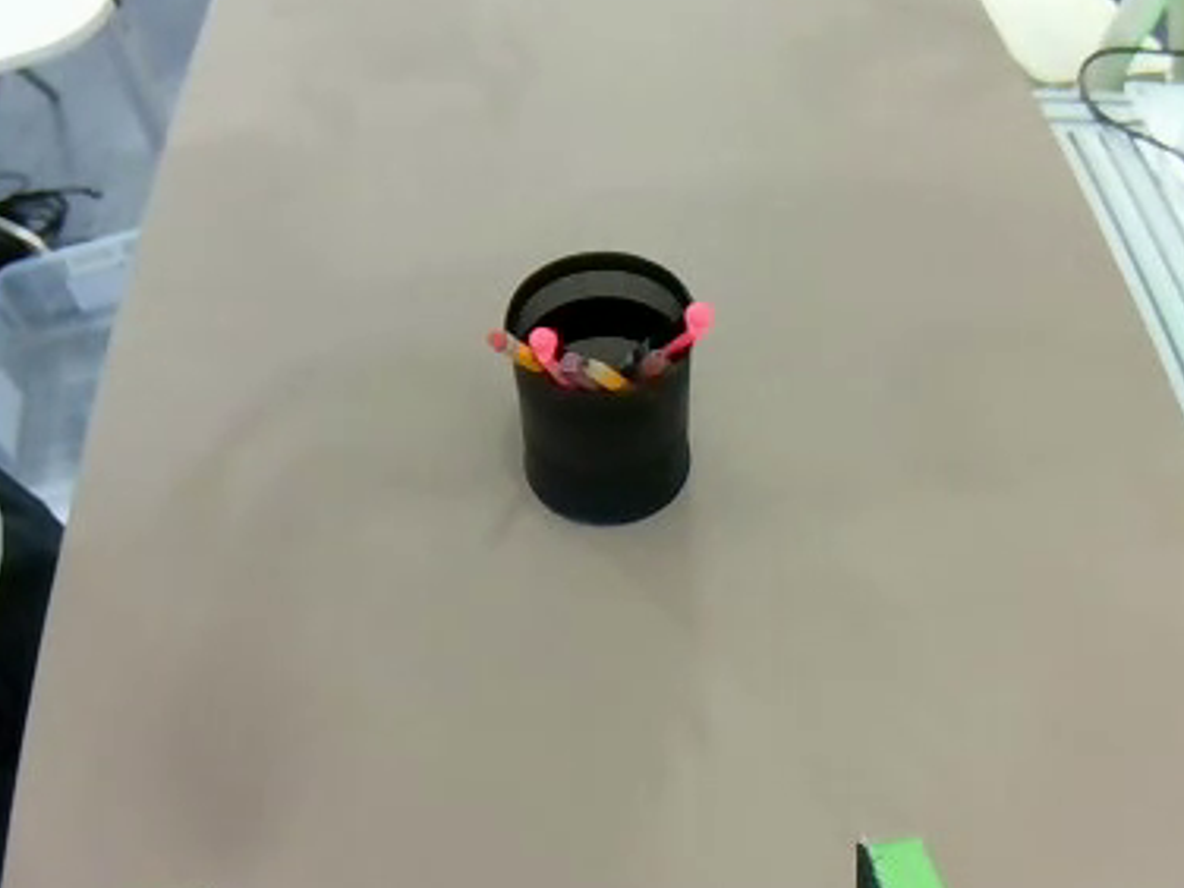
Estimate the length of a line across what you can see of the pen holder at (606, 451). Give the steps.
Physical size ≈ 12.3 cm
Edge pixels: (593, 256), (608, 524)
Size in the image = √((608 - 593)² + (524 - 256)²) = 268 px
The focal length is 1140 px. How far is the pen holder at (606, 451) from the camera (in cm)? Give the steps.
Depth = focal length × physical size / size in the image = 1140 × 12.3 / 268 = 52.3 cm
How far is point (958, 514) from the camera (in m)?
0.53
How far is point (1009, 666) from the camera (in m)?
0.48
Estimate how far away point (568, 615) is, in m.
0.52
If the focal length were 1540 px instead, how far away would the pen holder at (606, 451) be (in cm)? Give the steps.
Depth = focal length × physical size / size in the image = 1540 × 12.3 / 268 = 70.7 cm
